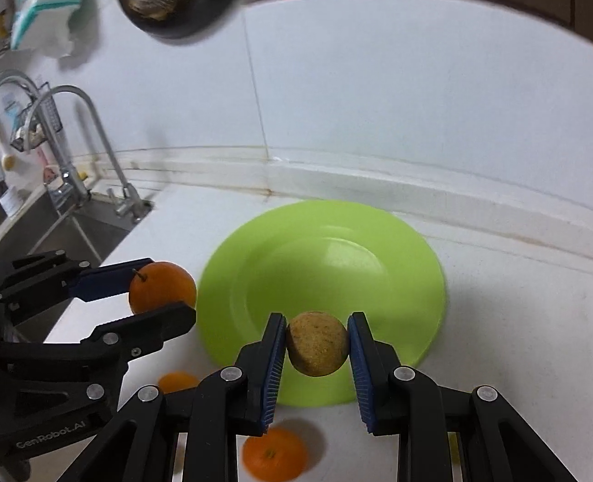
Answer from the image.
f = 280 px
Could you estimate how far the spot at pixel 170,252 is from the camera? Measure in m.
0.323 meters
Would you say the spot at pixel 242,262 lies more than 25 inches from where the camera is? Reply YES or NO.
NO
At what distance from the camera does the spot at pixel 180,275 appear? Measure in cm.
14.1 centimeters
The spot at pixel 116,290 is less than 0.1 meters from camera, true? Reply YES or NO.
NO
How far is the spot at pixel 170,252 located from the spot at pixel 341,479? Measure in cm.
29.9 centimeters
